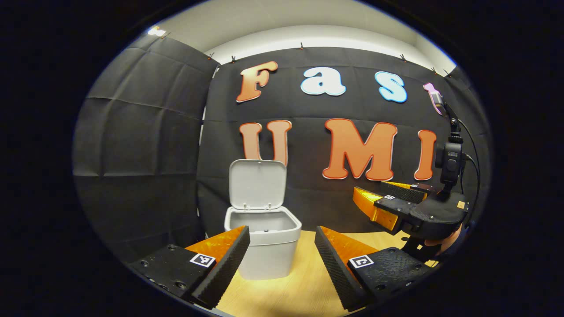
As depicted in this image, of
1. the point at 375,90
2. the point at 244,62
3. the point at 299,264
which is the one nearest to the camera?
the point at 299,264

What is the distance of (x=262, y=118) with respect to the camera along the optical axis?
2.572 feet

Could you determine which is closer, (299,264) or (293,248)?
(293,248)

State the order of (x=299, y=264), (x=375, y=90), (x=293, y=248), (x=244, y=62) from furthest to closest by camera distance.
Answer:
(x=244, y=62), (x=375, y=90), (x=299, y=264), (x=293, y=248)

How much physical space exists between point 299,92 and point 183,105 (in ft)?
2.406

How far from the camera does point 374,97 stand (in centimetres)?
57.4

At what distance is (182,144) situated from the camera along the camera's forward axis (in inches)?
28.33

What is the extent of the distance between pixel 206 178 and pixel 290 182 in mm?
560

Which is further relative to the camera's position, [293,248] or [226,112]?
[226,112]

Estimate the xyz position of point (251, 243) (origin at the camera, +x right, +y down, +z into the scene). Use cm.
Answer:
(-7.6, 24.7, 30.8)

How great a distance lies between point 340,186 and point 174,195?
0.943m

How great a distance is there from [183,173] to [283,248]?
76.1 centimetres

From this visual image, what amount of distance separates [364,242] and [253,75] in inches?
54.89

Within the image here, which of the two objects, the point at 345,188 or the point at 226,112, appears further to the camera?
the point at 226,112

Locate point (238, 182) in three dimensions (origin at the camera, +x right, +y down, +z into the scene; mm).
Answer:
(-153, 86, 483)

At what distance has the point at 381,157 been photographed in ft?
1.919

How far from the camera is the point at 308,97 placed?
0.701 metres

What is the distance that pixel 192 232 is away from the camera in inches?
28.33

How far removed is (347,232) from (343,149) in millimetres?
558

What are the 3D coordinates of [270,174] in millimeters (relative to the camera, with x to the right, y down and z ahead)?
(-39, 58, 519)

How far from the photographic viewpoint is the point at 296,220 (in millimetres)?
416

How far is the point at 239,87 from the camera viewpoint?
85.3 cm

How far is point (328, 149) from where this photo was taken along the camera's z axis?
67.0 cm
